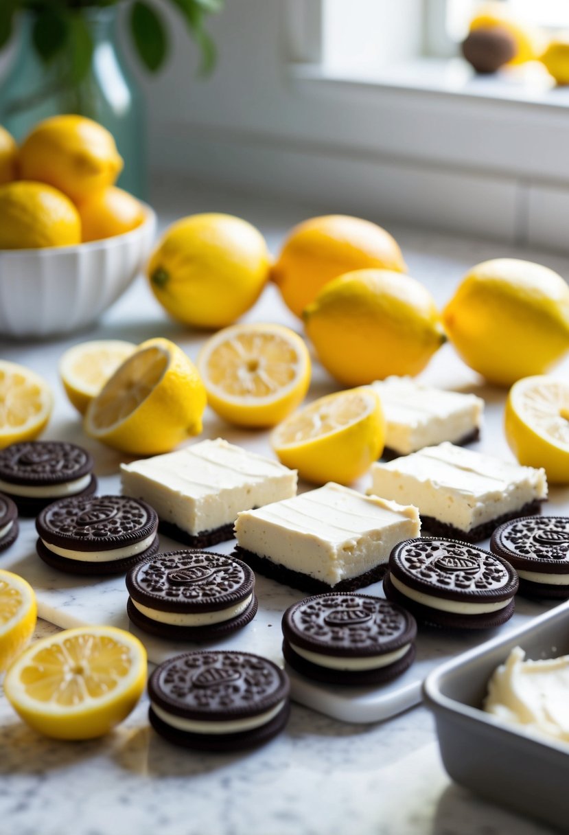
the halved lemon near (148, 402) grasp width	55 mm
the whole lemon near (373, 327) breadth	67 mm
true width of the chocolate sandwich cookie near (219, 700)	46 mm
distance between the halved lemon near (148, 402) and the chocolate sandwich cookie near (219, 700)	224 mm
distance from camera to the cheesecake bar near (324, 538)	661 mm
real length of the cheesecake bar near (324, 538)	73 mm
